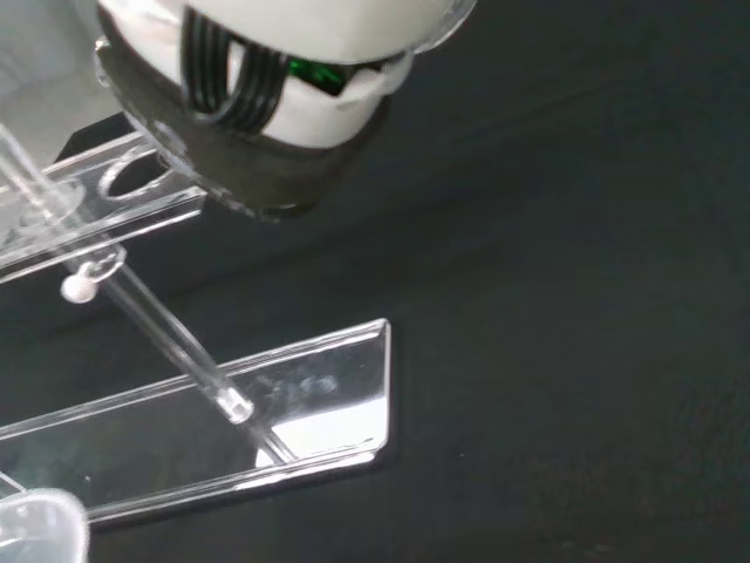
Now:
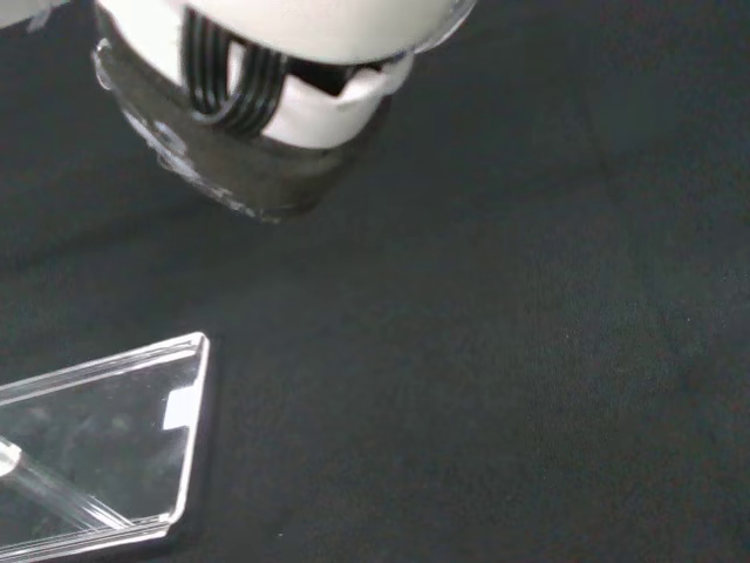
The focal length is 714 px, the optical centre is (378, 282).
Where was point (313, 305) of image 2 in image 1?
[471, 297]
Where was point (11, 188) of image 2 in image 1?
[211, 218]
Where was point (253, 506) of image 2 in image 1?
[439, 436]
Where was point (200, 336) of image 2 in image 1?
[383, 321]
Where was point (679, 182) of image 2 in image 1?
out of view
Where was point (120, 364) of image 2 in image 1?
[322, 343]
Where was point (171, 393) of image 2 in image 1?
[366, 361]
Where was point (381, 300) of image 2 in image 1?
[526, 293]
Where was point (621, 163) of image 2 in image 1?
[718, 186]
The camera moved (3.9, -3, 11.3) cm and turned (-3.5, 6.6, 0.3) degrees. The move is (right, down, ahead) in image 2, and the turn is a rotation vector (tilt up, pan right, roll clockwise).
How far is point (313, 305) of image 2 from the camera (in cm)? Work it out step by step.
Same point in image 1: (471, 297)
Lens distortion: small
Corrected for the turn = (471, 297) rotated by (3.5, -6.6, -0.3) degrees = (388, 253)
Parallax in x = 388 − 313 = 75 px
Pixels from centre = 388 − 378 = 10 px
Depth = (focal length × move right − pixels from centre × move ahead) / parallax = (714 × 3.9 − 10 × 11.3) / 75 = (2784.6 − 113) / 75 = 2671.6 / 75 = 35.6 cm
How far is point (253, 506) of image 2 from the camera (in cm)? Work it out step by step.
Same point in image 1: (439, 436)
Lens distortion: small
Corrected for the turn = (439, 436) rotated by (3.5, -6.6, -0.3) degrees = (357, 390)
Parallax in y = 390 − 506 = -116 px
Pixels from centre = 390 − 282 = 108 px
Depth = (focal length × move down − pixels from centre × move ahead) / parallax = (714 × (-3) − 108 × 11.3) / (-116) = (-2142 − 1220.4) / (-116) = -3362.4 / (-116) = 29.0 cm
